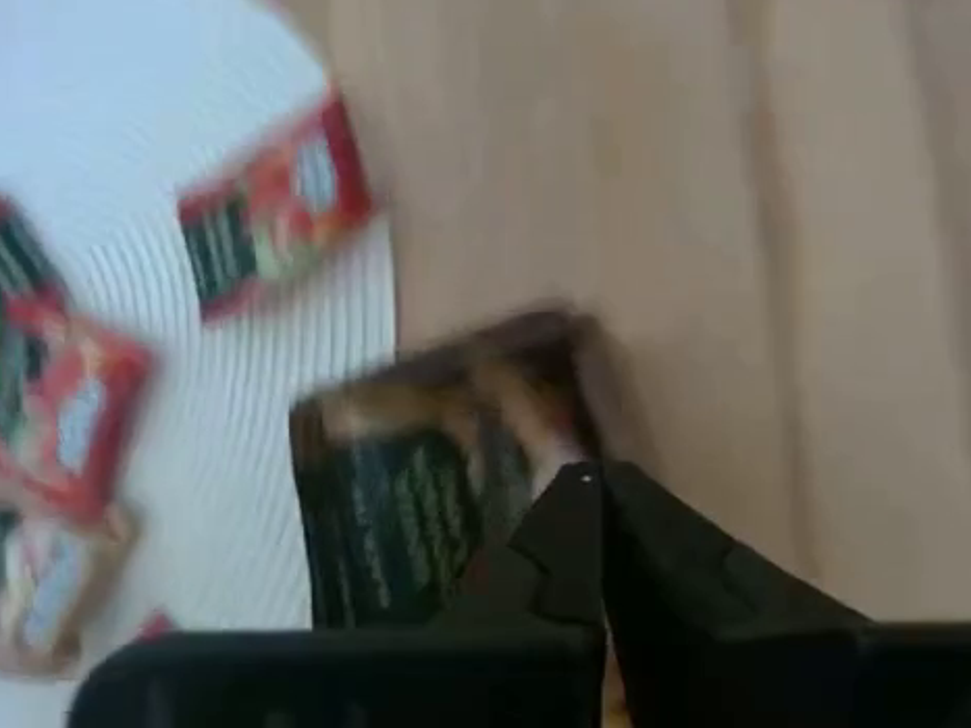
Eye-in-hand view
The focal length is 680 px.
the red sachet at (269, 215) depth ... 22.7 centimeters.
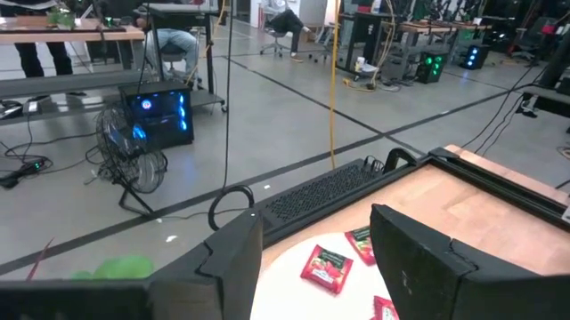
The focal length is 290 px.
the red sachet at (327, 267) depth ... 44.2 centimeters.
